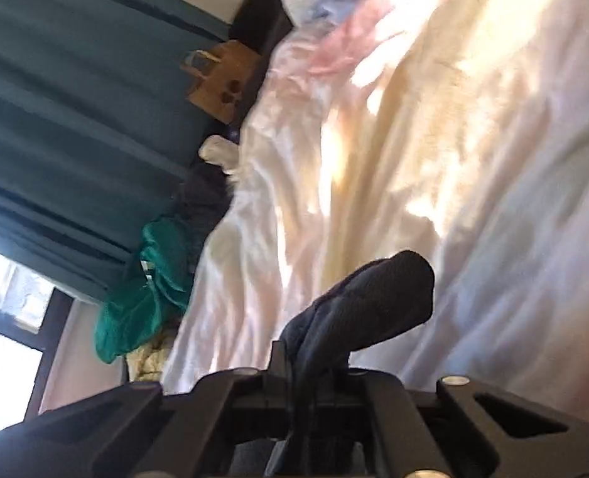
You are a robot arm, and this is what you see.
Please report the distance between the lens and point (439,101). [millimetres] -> approx. 351 mm
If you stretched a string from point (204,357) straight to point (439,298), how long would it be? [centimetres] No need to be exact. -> approx. 39 cm
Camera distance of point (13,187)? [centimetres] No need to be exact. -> approx. 154 cm
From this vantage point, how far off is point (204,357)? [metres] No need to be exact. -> approx. 0.59 m
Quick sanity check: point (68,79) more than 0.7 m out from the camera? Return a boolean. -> true
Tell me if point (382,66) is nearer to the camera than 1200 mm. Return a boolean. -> true
